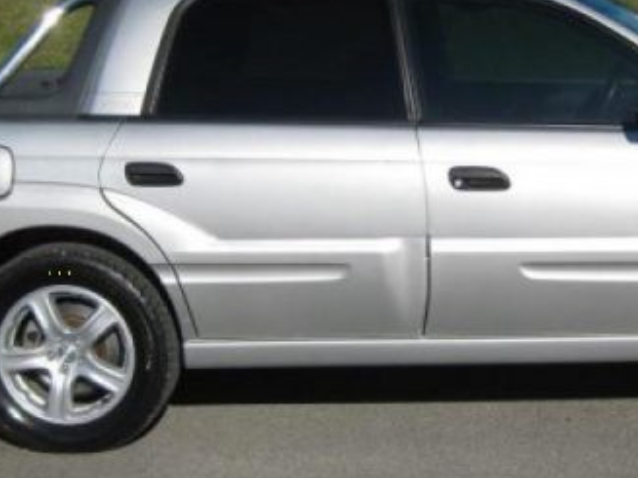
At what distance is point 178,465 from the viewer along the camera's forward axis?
19.5 ft

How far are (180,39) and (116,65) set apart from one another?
242mm

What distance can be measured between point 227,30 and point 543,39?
44.9 inches

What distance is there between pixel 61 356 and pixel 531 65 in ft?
6.65

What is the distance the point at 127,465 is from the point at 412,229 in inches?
48.8

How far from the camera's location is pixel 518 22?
6300 millimetres

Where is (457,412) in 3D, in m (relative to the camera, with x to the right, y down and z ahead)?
(0.51, 0.64, 6.46)

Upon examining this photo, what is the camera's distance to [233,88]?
616 cm

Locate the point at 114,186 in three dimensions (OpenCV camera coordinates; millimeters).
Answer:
(-690, -179, 6000)

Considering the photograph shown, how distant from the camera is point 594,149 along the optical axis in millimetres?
5931

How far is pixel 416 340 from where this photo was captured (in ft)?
19.8

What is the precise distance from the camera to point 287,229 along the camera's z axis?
597 cm

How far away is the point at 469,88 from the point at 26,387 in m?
1.88

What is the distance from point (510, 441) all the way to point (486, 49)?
5.00 ft

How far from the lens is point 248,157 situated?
599 cm

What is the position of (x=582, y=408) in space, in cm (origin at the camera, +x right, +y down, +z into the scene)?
(97, 63, 645)

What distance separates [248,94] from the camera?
6157mm

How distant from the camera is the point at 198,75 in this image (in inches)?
243
